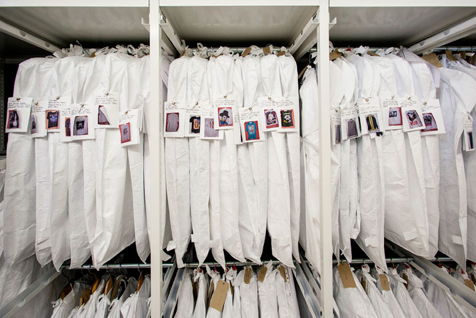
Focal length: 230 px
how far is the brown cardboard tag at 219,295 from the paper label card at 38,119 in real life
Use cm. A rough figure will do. 100
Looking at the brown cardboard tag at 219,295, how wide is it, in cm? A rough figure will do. 6
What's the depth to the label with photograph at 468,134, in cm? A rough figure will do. 91
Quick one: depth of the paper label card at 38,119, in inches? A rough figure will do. 35
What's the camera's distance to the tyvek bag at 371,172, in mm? 906
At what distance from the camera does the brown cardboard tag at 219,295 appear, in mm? 980
